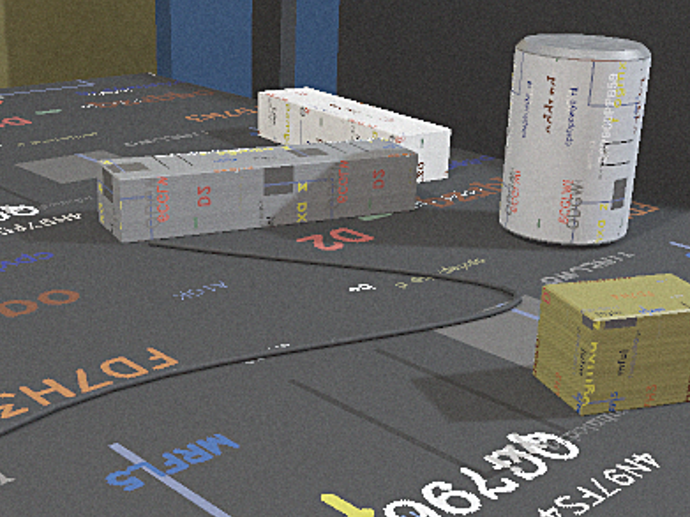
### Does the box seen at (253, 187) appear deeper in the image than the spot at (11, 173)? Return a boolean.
False

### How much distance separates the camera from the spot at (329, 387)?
Approx. 440 mm

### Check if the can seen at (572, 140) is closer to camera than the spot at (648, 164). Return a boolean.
True

